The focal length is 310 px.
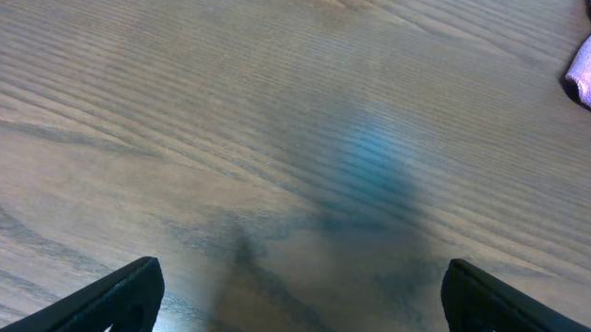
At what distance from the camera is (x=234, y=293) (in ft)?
0.522

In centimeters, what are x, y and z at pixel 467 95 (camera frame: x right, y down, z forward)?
(13.4, -5.5, 23.5)

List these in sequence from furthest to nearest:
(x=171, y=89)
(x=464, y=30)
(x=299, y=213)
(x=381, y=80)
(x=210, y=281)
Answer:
(x=464, y=30)
(x=381, y=80)
(x=171, y=89)
(x=299, y=213)
(x=210, y=281)

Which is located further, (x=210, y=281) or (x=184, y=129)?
(x=184, y=129)

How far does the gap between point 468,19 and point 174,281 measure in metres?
0.316

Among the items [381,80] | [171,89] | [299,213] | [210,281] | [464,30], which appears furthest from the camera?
[464,30]

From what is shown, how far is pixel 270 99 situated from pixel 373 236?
112mm

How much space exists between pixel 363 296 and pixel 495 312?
0.104m

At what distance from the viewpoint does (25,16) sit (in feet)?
0.711

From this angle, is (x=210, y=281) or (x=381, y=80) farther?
(x=381, y=80)

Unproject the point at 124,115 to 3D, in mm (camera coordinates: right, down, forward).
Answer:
(-108, -32, 194)

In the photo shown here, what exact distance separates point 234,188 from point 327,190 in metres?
0.056

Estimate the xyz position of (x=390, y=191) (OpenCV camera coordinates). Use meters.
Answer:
(0.060, 0.016, 0.193)

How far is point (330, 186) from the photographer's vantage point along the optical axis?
0.624ft

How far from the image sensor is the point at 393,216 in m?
0.187

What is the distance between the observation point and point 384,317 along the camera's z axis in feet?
0.532

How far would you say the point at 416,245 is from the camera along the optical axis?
0.181 meters

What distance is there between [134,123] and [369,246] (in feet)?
0.535

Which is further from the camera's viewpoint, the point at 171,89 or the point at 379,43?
the point at 379,43

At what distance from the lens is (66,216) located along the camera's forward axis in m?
0.166

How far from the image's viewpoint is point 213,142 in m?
0.193

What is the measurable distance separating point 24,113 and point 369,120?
21.9 cm

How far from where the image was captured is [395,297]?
167 millimetres
